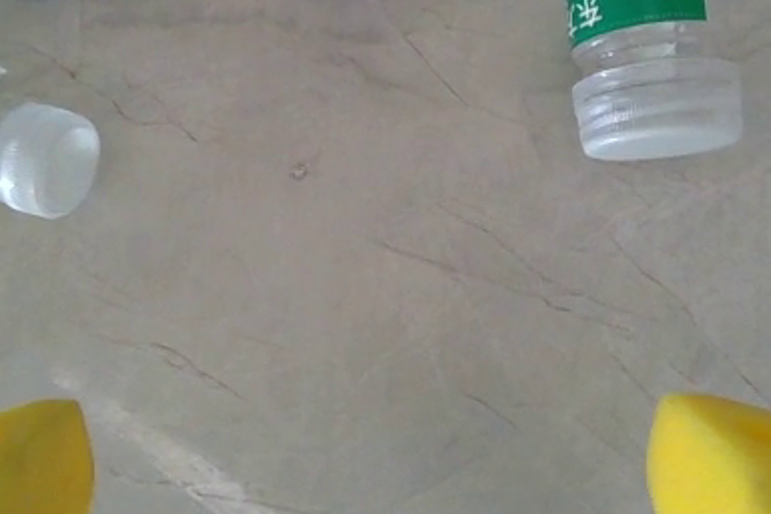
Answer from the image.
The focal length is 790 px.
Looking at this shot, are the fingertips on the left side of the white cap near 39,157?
No.
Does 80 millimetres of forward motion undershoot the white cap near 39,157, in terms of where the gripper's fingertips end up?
Yes.
